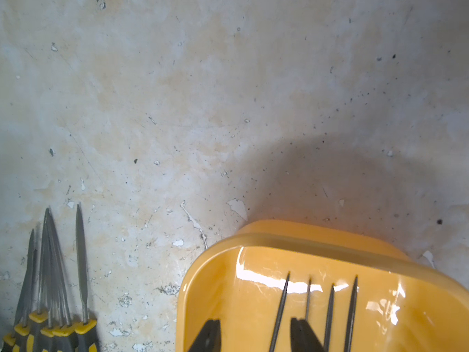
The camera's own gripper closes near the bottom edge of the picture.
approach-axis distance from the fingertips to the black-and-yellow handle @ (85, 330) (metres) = 0.090
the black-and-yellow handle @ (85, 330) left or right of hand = left
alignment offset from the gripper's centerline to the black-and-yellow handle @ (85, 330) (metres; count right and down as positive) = (-0.166, 0.125)
